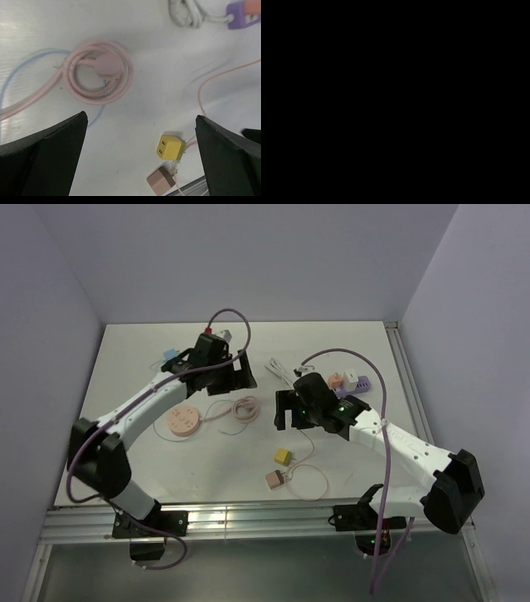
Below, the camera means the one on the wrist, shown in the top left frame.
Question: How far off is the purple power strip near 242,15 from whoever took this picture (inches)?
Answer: Roughly 13.6 in

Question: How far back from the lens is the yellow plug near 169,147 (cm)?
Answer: Roughly 35.3 cm

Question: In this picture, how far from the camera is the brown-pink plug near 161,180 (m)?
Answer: Roughly 0.363 m

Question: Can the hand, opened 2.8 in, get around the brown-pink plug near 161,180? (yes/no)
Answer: Yes

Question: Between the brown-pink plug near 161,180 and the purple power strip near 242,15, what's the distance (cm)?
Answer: Roughly 34.6 cm

